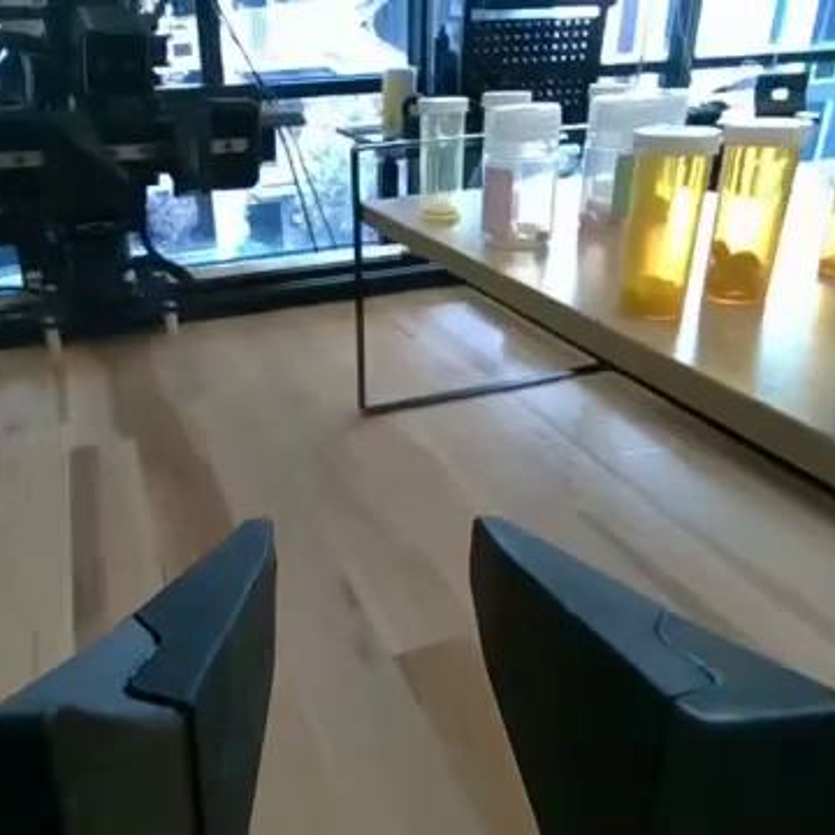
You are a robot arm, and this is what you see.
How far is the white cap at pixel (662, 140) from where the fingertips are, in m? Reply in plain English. Distance from the claw tips to the white cap at pixel (662, 140) is estimated at 0.192 meters.
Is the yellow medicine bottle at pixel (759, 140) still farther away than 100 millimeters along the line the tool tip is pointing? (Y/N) Y
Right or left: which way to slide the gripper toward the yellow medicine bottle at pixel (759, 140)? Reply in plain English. Compared with the jaws, the yellow medicine bottle at pixel (759, 140) is off to the right.
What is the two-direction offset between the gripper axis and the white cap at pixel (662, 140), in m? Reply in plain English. The alignment correction needed for the white cap at pixel (662, 140) in the tool frame is 0.099 meters to the right and 0.054 meters up.
